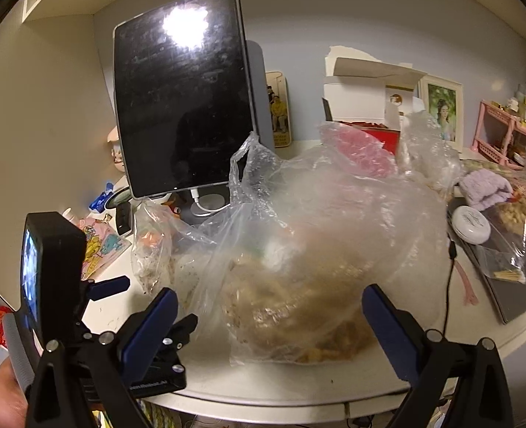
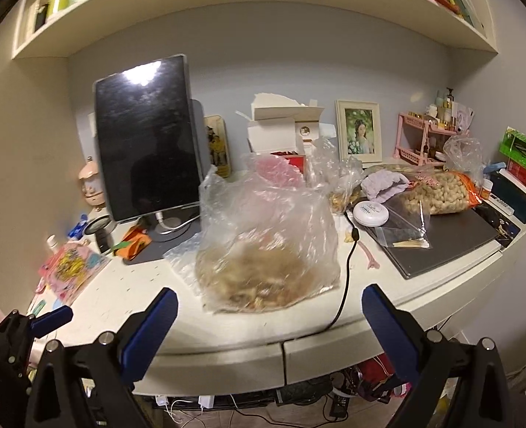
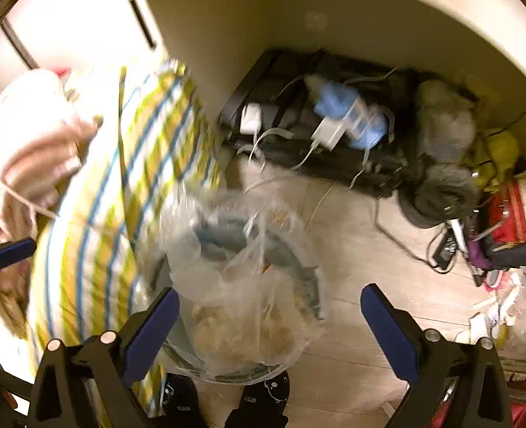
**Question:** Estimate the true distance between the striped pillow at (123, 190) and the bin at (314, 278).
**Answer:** 29.8 cm

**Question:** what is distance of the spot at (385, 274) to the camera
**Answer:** 56.4 cm

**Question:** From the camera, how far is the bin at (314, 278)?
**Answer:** 28.7 cm

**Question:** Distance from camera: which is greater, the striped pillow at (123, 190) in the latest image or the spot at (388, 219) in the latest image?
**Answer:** the spot at (388, 219) in the latest image

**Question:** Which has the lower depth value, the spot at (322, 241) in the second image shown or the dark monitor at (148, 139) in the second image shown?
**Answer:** the spot at (322, 241) in the second image shown

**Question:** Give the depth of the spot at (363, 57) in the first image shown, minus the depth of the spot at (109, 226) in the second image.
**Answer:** -19.0 cm

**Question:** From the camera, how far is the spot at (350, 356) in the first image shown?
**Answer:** 17.1 cm

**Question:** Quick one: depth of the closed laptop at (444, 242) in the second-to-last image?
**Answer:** 33.6 cm

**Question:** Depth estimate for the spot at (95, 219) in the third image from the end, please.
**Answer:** 39.4 cm

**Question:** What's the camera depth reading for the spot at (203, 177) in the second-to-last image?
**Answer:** 43.7 cm

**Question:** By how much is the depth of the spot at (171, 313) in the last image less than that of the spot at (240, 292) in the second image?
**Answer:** 17.4 cm

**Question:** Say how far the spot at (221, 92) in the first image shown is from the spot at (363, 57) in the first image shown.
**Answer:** 27.3 cm

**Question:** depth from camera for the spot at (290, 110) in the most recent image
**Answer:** 57.5 cm

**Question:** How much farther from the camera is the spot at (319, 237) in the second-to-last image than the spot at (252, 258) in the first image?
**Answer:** 4.1 cm

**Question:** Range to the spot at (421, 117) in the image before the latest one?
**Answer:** 64.1 cm

